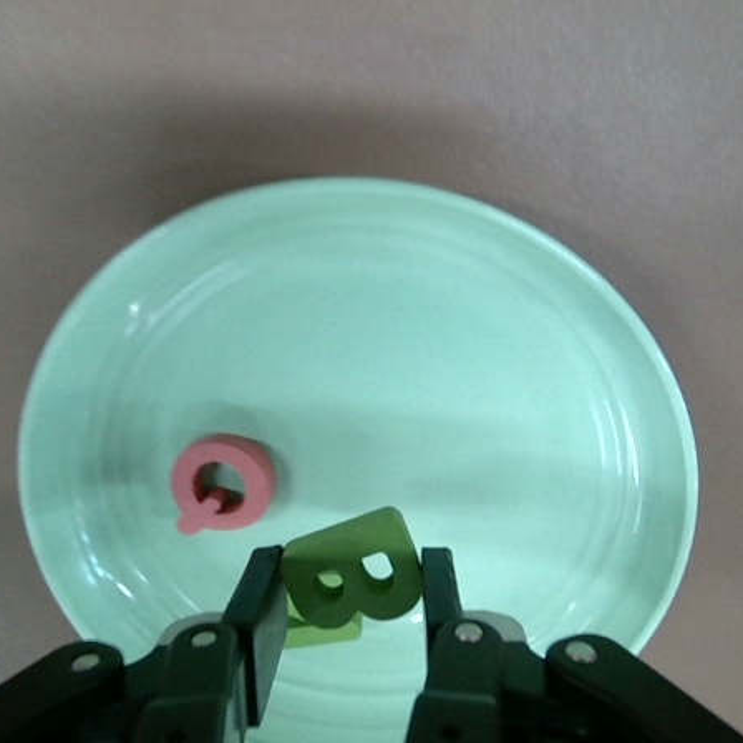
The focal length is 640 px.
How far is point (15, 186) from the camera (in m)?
0.186
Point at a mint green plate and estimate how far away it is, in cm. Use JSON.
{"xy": [425, 357], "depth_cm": 19.4}
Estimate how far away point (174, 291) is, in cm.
18.3
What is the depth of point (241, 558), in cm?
21.8
